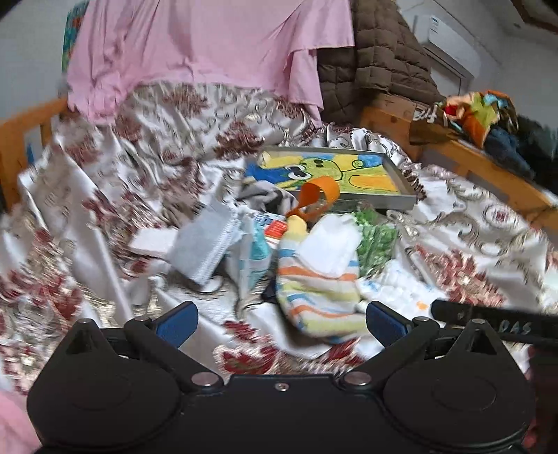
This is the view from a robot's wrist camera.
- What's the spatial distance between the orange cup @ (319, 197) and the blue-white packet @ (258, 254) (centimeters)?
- About 15.3 cm.
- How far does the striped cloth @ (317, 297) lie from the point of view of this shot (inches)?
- About 11.3 in.
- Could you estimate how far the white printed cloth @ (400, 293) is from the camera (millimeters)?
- About 294 mm.
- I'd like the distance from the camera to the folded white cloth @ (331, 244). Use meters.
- About 0.315 m.
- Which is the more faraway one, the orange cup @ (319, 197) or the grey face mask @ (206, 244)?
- The orange cup.
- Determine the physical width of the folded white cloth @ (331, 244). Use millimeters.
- About 64 mm.
